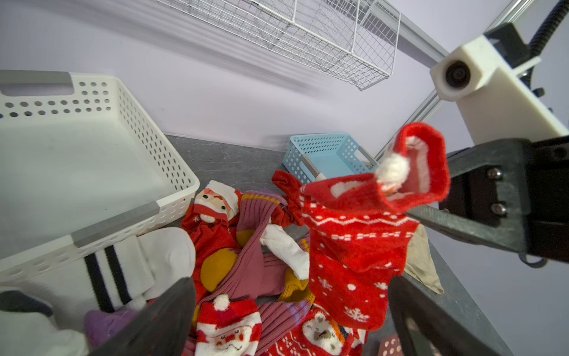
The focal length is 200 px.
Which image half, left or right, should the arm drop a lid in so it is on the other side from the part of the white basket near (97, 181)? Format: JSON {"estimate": "right"}
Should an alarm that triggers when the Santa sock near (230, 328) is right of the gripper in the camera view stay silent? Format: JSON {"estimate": "yes"}
